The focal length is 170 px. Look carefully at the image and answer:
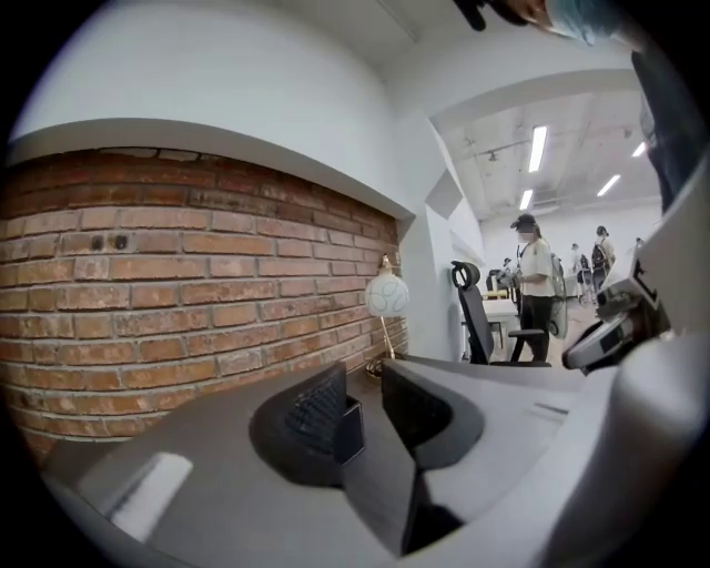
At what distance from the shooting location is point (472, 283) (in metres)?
0.748

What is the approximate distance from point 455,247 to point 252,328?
220.9cm

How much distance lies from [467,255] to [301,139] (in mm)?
2973

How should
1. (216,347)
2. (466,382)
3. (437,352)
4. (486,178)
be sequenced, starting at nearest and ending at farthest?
(466,382), (216,347), (437,352), (486,178)

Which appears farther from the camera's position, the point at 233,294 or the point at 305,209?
the point at 305,209

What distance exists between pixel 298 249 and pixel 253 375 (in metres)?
0.379

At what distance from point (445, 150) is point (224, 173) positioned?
45.70 inches

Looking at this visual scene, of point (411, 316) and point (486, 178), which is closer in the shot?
point (411, 316)

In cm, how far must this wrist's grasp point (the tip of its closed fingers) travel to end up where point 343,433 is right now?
21.2

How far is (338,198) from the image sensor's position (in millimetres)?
629

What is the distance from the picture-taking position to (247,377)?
0.342 metres

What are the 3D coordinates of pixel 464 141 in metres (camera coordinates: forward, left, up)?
(1.782, -1.597, 2.071)

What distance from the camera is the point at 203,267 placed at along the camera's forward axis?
30.6 centimetres

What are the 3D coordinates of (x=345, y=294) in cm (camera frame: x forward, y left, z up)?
(60.9, 4.1, -5.2)

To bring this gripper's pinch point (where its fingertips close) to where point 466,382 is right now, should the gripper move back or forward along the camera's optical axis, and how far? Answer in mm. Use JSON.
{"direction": "back", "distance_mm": 48}

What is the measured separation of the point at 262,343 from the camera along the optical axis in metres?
0.386

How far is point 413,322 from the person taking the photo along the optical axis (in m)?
0.861

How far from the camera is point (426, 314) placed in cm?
81.0

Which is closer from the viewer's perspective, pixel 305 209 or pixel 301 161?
pixel 301 161

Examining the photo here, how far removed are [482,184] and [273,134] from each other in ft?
13.806

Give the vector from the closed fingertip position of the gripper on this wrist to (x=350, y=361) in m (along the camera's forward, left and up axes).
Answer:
(0.473, 0.033, -0.247)

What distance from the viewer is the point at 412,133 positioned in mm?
771

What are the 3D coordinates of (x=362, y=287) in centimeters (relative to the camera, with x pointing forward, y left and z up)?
(67.3, -2.3, -3.0)

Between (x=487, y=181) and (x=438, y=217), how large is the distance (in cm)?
332.4

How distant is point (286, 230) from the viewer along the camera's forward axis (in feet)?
1.538

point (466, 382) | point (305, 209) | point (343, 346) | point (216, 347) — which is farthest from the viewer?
point (343, 346)

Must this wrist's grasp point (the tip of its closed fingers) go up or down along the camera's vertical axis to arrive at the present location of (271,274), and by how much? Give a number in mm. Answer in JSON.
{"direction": "up", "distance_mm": 70}
